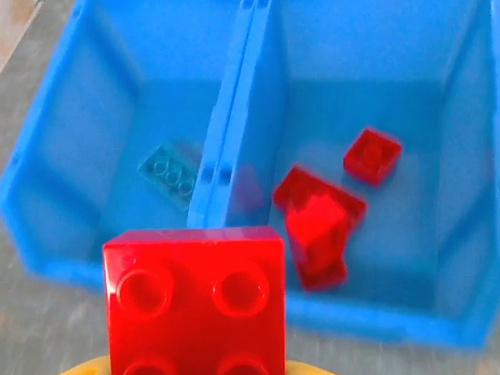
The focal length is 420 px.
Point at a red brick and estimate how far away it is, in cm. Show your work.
Location: (196, 336)
Endpoints: (110, 360), (286, 356)
Size in pixels = √((286 − 110)² + (360 − 356)²) = 176 px
True size ≈ 3.1 cm
Distance from the camera = focal length × true size ÷ size in pixels = 420 × 3.1 ÷ 176 = 7.4 cm
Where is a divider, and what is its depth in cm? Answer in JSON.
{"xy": [237, 109], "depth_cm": 25.8}
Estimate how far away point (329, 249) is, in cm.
27.2
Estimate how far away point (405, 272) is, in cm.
30.1
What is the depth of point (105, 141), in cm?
38.2
